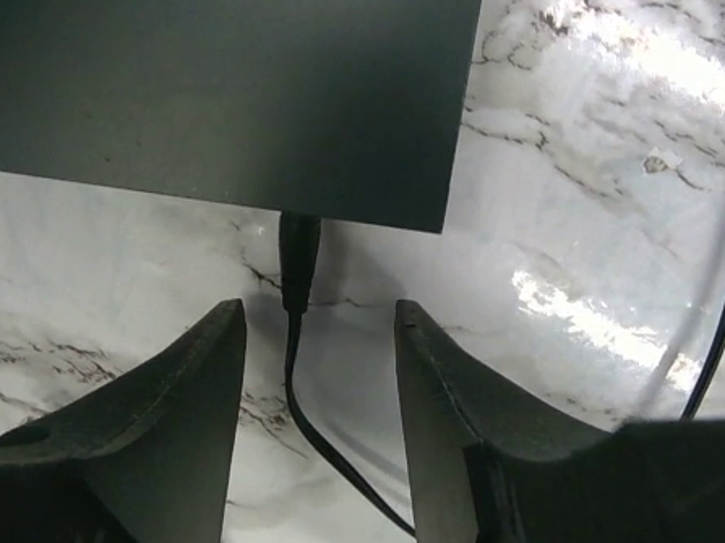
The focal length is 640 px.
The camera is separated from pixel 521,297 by 15 cm.
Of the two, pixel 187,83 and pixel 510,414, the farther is pixel 187,83.
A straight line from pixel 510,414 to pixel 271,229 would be 8 cm long.
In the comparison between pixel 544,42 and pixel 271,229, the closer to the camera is pixel 544,42.
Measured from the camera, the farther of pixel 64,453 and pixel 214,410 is pixel 214,410.
